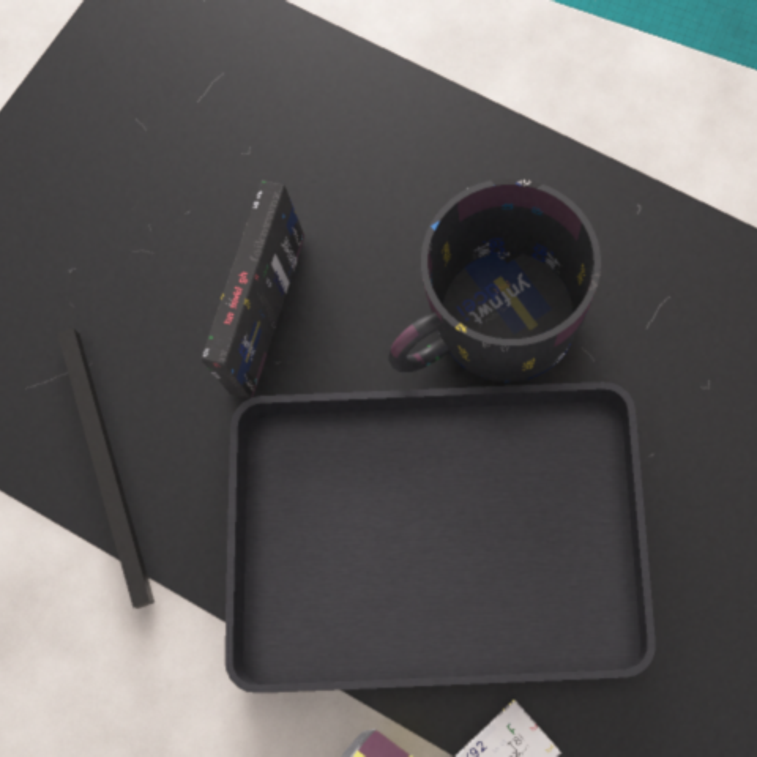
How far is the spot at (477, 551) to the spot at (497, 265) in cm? ~17.5 cm
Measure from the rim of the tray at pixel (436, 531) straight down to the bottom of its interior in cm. ~2.7 cm
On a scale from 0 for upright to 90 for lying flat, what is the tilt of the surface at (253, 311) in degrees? ~0 degrees
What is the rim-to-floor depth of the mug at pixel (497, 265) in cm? ~8.2 cm
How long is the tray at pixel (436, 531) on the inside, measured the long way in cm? ~22.1 cm
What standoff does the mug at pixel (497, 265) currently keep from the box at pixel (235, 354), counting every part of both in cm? ~8.1 cm
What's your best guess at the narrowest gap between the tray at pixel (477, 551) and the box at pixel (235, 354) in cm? ~0.9 cm
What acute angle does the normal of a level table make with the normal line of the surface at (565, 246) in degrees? ~86 degrees
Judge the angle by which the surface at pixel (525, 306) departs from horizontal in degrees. ~0 degrees
